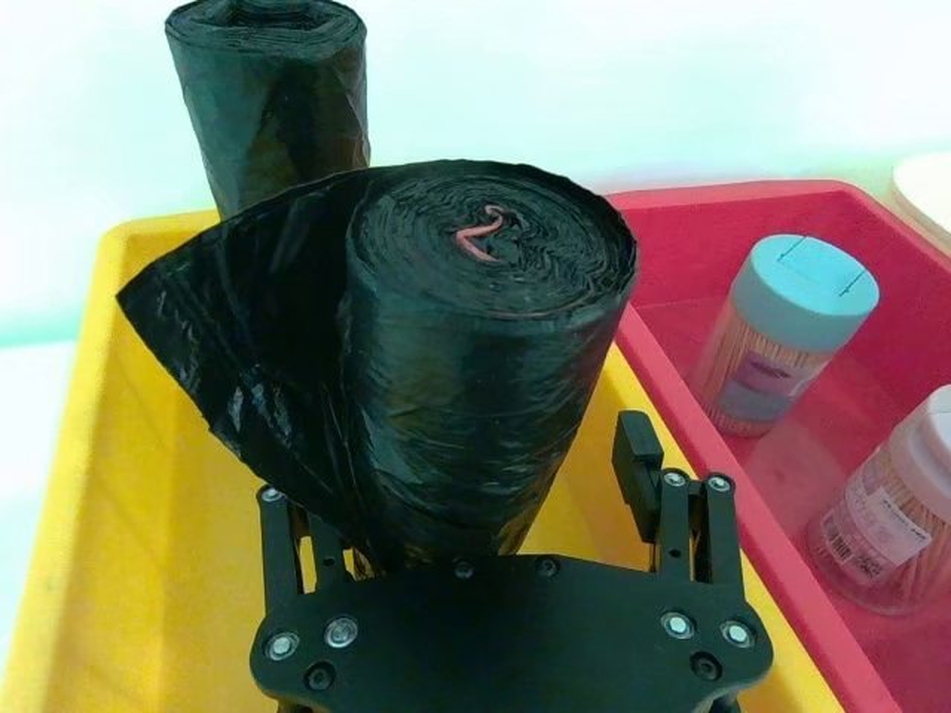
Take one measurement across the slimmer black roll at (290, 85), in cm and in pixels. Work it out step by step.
Real span ~ 4.8 cm
Edges: (189, 115), (364, 64)
Span in pixels = sqrt((364 - 189)**2 + (115 - 64)**2) = 182 px
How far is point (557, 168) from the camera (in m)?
0.295
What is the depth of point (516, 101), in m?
0.261
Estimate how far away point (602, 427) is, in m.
0.211
